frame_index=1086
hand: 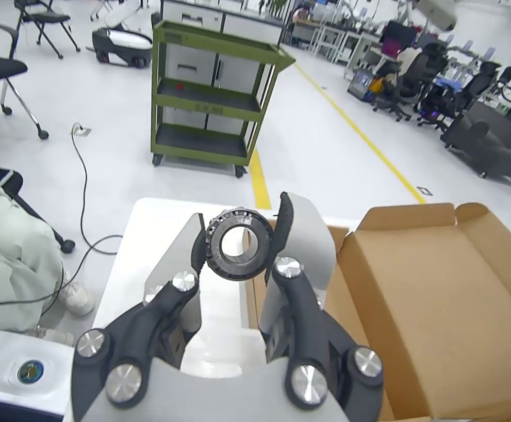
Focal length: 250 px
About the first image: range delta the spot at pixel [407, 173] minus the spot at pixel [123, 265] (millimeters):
1983
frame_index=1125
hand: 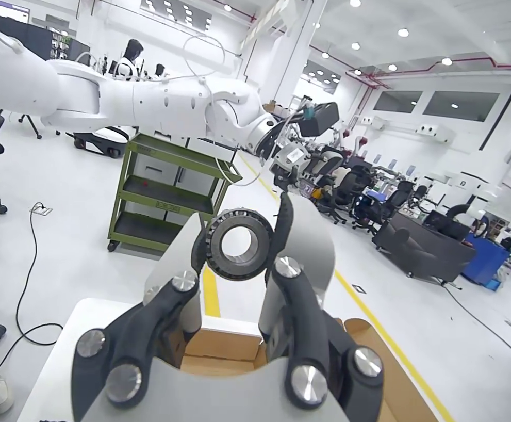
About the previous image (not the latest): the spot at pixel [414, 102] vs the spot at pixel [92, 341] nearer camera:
spot at pixel [92, 341]
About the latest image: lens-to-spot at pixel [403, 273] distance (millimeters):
3316
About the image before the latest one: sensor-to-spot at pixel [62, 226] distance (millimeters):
1059
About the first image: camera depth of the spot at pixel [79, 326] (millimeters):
796
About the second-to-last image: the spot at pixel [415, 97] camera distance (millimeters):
3450
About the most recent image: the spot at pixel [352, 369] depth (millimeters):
67
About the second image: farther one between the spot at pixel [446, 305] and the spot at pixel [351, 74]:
spot at pixel [351, 74]
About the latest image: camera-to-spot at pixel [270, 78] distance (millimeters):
4227
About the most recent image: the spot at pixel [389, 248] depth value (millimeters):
3373
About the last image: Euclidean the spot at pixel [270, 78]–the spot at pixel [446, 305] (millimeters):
4081
